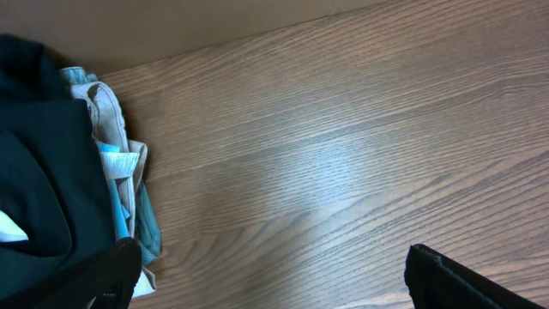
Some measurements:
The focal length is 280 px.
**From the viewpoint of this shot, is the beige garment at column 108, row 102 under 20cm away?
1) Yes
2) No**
2)

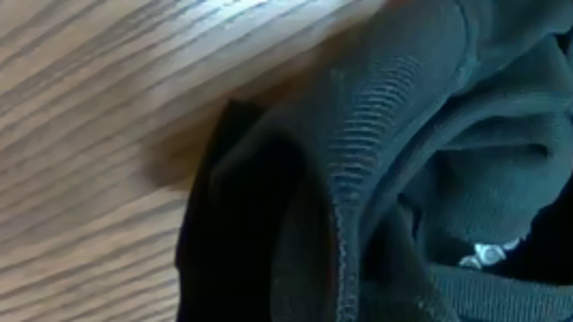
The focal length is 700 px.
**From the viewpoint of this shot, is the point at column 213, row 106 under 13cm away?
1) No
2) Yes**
1)

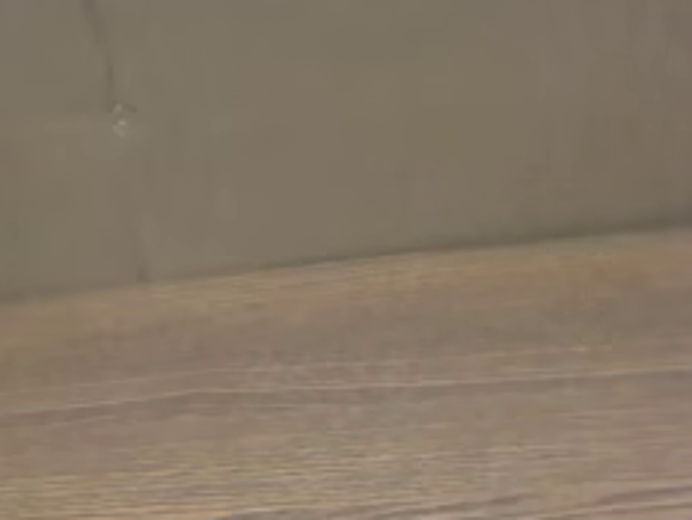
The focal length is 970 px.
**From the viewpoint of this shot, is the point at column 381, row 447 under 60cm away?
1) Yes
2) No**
1)

